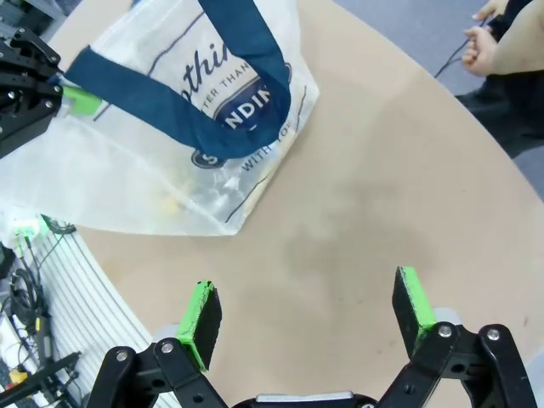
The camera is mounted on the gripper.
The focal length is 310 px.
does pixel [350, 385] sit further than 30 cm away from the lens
Yes.

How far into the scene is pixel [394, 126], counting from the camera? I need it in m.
0.408 m.

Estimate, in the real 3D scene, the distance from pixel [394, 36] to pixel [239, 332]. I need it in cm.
159.0 cm.

